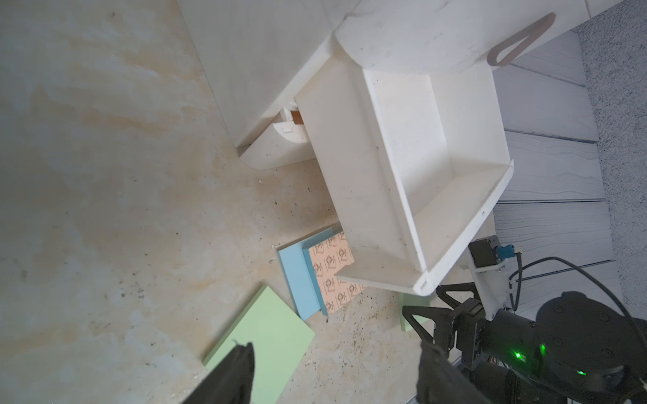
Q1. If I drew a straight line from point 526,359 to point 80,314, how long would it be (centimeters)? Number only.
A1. 39.1

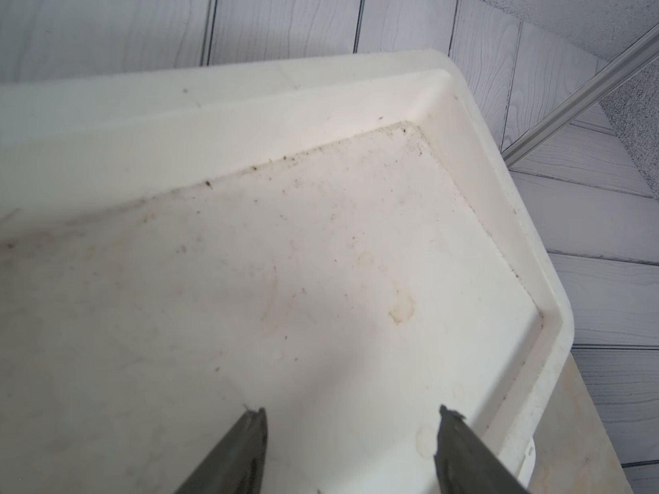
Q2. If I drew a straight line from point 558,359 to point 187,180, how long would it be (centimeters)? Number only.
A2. 21.8

